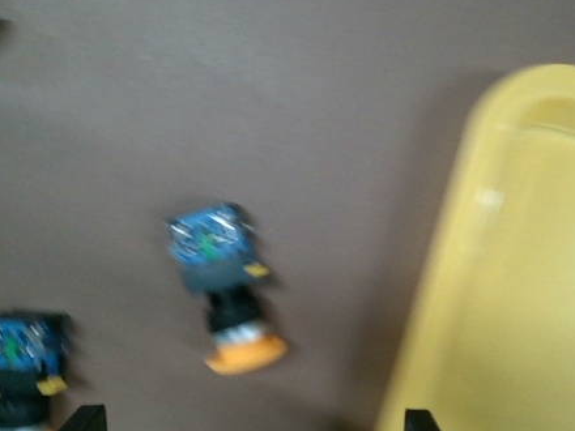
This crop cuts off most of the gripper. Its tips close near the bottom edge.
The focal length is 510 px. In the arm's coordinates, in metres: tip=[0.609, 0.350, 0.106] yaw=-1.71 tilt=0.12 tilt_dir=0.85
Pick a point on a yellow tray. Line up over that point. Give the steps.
Yellow tray: at (556, 348)
Going straight down, the gripper lands at: (291, 336)
Error right in the picture ≈ 0.136 m
Error up in the picture ≈ -0.004 m
Picture right, in the arm's axes = (cos(yaw), sin(yaw)) = (cos(-1.71), sin(-1.71)) = (-0.139, -0.990)
Picture up, in the arm's axes = (-sin(yaw), cos(yaw)) = (0.990, -0.139)
Move = error right × picture right + error up × picture up = 0.136 × (-0.139, -0.990) + (-0.004) × (0.990, -0.139) = (-0.023, -0.134) m
Target = tip + move = (0.609, 0.350) + (-0.023, -0.134) = (0.586, 0.216) m
Length of the move = √((-0.023)² + (-0.134)²) = 0.136 m
Lined up before the move (within 0.02 m)? 0.136 ≥ 0.02, so no
